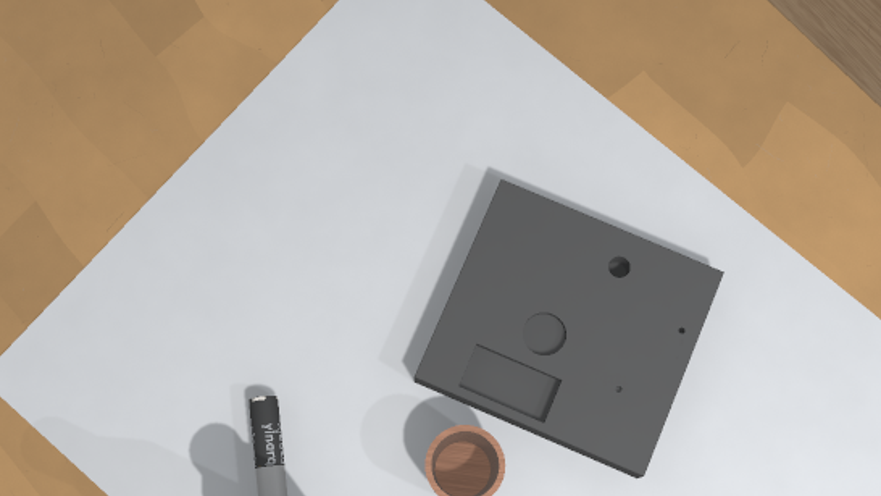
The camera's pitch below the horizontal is 76 degrees.
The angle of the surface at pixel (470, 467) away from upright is 90 degrees.
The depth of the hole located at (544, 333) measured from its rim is 0.2 inches.
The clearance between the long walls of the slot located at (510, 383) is 1.2 inches.
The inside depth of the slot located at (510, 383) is 0.3 inches.
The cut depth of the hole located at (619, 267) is 0.7 inches.
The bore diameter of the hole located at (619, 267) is 0.6 inches.
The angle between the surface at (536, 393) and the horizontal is 0 degrees.
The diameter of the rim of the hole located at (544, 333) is 1.1 inches.
